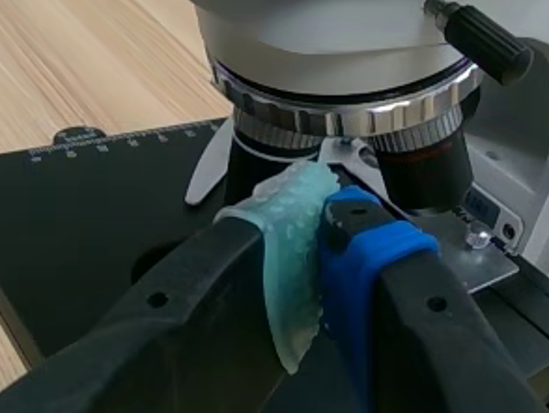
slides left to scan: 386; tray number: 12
Prompt: Of pixel x=81, y=264 and pixel x=357, y=40, which is a longer way from the camera? Use a full sentence.
Response: Comparing how far pixel x=81, y=264 and pixel x=357, y=40 are from the camera, the farther is pixel x=81, y=264.

Prompt: Calculate the distance from the objective lenses located at x=426, y=172 to the stage located at x=62, y=227. Use a full sentence.
Response: distance from the objective lenses located at x=426, y=172 to the stage located at x=62, y=227 is roughly 96 millimeters

Prompt: Pixel x=374, y=79 nearer to the lens than the stage located at x=62, y=227? (Y/N)
Response: Y

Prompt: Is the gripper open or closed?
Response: Closed or nearly closed

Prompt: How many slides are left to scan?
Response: 386 slides

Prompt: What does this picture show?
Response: A gripper with one teal fingertip and one blue-wrapped fingertip is in front of a white and black microscope on a wooden surface.

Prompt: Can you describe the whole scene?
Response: A microscope with a white body, a silver ridged ring and black lenses stands over a flat black stage with a ruler-like scale along its edge. Two black gripper fingers reach in from the bottom, one tipped with a bumpy teal cover and the other wrapped in blue. Light wood grain shows at the left.

